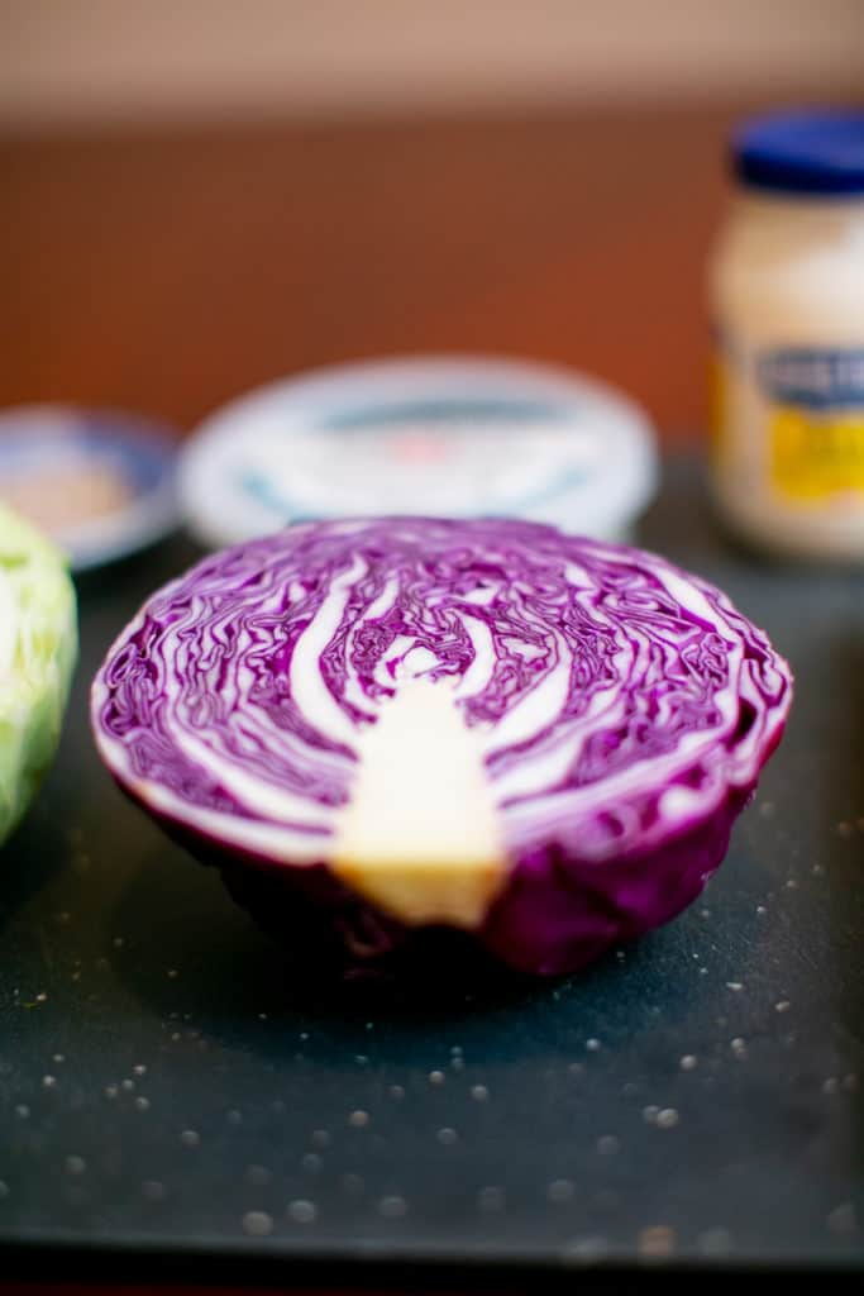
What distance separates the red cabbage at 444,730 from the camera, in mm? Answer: 476 mm.
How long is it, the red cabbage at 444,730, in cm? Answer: 14.0 cm.
